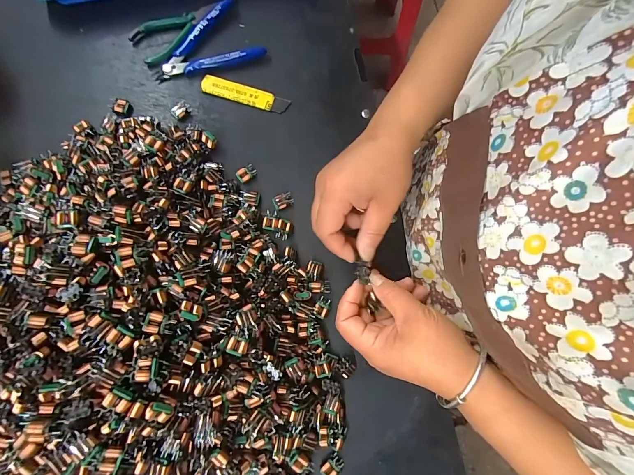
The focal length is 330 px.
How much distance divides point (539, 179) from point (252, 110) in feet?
0.94

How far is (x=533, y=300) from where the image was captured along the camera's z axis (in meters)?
0.18

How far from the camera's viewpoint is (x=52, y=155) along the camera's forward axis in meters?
0.33

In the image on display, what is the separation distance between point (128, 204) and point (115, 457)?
18.2cm

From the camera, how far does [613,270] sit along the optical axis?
15.3cm

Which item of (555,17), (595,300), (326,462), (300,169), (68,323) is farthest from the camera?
(300,169)

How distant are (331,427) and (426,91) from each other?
12.03 inches

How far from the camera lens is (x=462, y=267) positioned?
21.9 cm

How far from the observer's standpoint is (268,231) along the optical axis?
0.33 m

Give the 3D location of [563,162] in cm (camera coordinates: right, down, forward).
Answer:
(12.7, -3.9, 16.9)

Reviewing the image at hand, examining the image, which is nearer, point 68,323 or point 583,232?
point 583,232

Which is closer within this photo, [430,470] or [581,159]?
[581,159]

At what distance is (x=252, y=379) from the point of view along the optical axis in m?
0.25

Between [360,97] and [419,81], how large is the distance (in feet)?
0.32

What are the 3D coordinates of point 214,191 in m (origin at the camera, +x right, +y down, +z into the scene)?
(-0.100, -0.045, 0.321)

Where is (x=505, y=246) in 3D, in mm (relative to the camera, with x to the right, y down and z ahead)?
(111, 5, 194)

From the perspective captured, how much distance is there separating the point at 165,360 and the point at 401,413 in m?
0.22

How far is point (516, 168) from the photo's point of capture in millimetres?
193

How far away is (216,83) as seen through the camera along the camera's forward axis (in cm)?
36.0

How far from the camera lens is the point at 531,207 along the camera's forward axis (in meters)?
0.19

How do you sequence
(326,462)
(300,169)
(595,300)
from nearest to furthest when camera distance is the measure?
(595,300) → (326,462) → (300,169)

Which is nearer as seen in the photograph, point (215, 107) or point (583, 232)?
point (583, 232)

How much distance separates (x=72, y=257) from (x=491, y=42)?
0.32 meters
